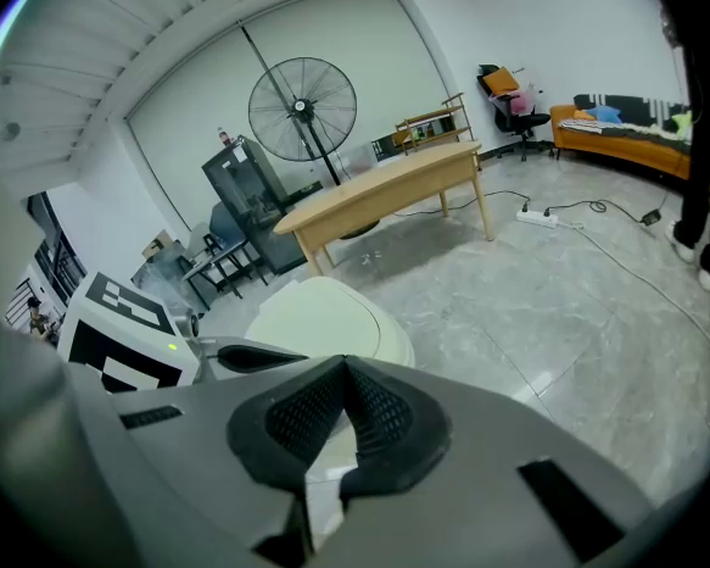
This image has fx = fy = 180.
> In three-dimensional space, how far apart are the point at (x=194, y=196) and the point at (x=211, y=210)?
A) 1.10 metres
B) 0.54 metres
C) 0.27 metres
C
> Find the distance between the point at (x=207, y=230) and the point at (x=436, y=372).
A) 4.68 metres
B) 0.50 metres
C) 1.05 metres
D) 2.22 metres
D
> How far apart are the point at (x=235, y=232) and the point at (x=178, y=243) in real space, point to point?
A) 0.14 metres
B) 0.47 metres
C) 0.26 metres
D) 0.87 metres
D
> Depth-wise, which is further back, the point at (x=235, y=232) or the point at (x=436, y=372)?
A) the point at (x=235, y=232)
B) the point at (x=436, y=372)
A
